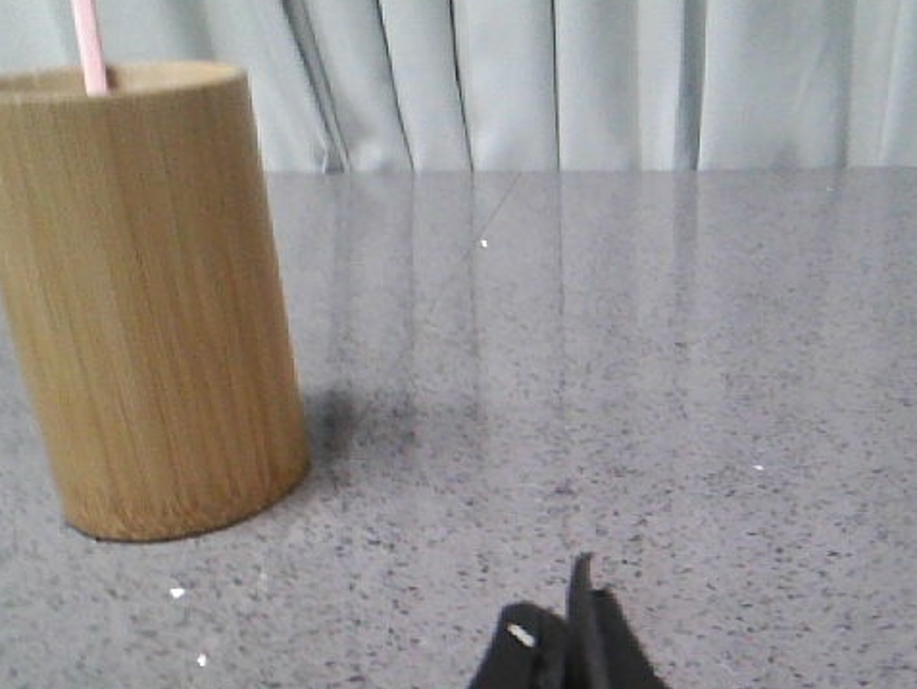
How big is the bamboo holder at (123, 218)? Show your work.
Physical size ≈ 12.7 cm
Opposite edges: (98, 97), (172, 536)
Size in pixels = √((172 − 98)² + (536 − 97)²) = 445 px
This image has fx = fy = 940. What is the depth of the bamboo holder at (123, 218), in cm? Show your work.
Distance = focal length × physical size / size in pixels = 940 × 12.7 / 445 = 26.8 cm
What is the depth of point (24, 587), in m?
0.275
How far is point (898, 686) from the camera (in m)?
0.225
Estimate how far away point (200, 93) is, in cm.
25.7
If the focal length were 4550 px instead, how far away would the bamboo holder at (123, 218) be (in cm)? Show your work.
Distance = focal length × physical size / size in pixels = 4550 × 12.7 / 445 = 129.9 cm
